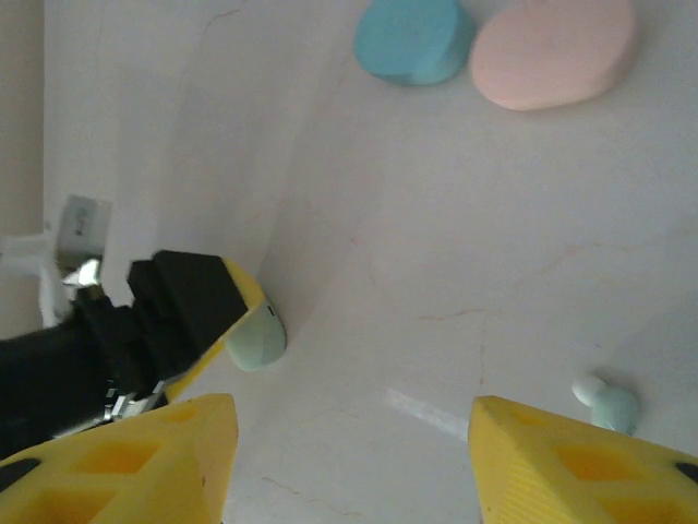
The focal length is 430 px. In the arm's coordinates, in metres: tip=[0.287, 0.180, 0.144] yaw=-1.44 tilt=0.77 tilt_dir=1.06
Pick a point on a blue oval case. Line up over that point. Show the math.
Blue oval case: pixel (412, 43)
Where the gripper would land: (526, 329)
Error right in the image ≈ -0.045 m
Error up in the image ≈ 0.133 m
Image right, in the arm's axes = (cos(yaw), sin(yaw)) = (cos(-1.44), sin(-1.44)) = (0.130, -0.991)
Image up, in the arm's axes = (-sin(yaw), cos(yaw)) = (0.991, 0.130)
Move = error right × image right + error up × image up = -0.045 × (0.130, -0.991) + 0.133 × (0.991, 0.130) = (0.126, 0.062) m
New position = tip + move = (0.287, 0.180) + (0.126, 0.062) = (0.413, 0.242) m
Distance to move = √(0.126² + 0.062²) = 0.140 m
Lined up to begin with (within 0.02 m)? 0.140 ≥ 0.02, so no
